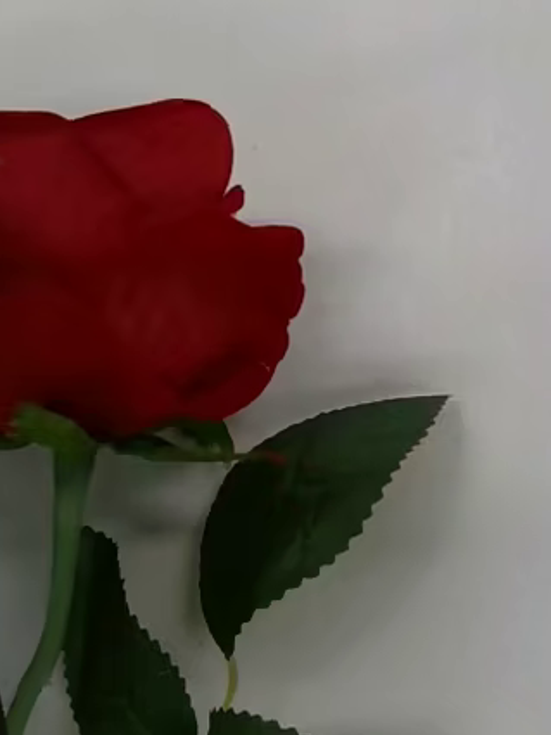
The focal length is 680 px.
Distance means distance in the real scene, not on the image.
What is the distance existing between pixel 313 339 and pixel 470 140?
0.061 meters

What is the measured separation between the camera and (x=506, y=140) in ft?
0.522

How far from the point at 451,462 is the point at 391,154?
0.075m

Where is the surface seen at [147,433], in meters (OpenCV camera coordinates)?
(-0.024, 0.012, 0.130)

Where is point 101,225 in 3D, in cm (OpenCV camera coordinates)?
(-2.8, -2.3, 10.9)

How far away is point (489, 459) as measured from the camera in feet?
0.493

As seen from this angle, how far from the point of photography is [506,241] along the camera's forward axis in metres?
0.156

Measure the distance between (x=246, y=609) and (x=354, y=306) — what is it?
0.071 meters

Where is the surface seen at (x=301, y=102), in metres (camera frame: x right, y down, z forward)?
(0.007, -0.066, 0.169)

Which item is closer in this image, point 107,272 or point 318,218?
point 107,272

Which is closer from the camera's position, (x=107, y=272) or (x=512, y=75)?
(x=107, y=272)

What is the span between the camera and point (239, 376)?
131 mm

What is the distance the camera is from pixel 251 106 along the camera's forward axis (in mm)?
171

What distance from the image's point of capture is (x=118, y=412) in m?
0.118

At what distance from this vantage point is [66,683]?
0.159 metres

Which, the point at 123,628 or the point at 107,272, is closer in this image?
the point at 107,272

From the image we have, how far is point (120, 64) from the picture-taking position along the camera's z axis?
0.584ft

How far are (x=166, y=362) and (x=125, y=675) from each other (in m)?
0.067

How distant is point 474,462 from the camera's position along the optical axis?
151 millimetres

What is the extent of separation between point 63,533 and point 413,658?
7.9 centimetres

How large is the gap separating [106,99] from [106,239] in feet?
0.283

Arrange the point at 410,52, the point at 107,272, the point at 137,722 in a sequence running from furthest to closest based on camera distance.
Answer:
the point at 410,52 > the point at 137,722 > the point at 107,272

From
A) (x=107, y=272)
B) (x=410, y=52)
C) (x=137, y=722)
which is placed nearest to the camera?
(x=107, y=272)
